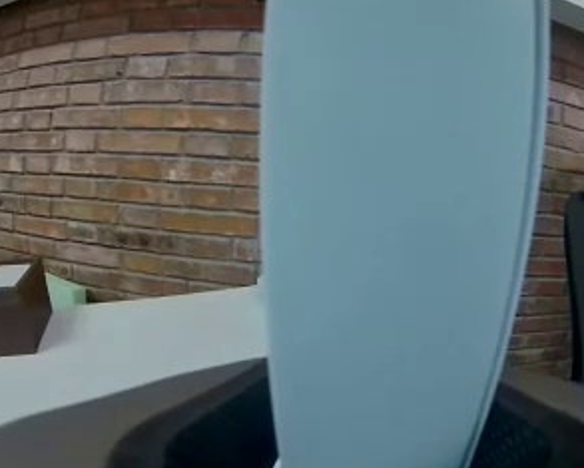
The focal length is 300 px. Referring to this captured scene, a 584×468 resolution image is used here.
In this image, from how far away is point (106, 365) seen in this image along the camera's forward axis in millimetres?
365

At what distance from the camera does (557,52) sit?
48.2 centimetres

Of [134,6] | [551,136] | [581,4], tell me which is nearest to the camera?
[581,4]

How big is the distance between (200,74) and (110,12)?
0.32 m

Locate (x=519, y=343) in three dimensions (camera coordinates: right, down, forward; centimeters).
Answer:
(62.3, 32.7, 67.1)

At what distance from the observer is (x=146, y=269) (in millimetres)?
743

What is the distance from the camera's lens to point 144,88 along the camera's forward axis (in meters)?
0.64

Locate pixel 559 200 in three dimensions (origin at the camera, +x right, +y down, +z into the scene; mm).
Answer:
(671, -79, 571)

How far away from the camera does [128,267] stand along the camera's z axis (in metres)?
0.75

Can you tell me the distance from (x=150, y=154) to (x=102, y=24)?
0.37m

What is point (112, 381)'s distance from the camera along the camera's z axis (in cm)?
33.9

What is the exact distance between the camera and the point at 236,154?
651mm

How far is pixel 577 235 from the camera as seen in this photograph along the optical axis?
1.308ft

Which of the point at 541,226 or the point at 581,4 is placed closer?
the point at 581,4

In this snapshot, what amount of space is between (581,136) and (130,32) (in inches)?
45.74

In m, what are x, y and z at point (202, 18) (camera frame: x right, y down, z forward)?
(-0.222, -0.476, 0.590)

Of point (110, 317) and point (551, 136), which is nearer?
point (110, 317)

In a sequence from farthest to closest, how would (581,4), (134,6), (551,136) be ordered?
1. (134,6)
2. (551,136)
3. (581,4)

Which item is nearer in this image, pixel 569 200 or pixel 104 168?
pixel 569 200

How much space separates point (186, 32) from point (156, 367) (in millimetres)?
663

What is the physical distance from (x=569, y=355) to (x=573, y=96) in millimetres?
787

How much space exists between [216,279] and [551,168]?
0.87 m

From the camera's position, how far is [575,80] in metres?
0.49
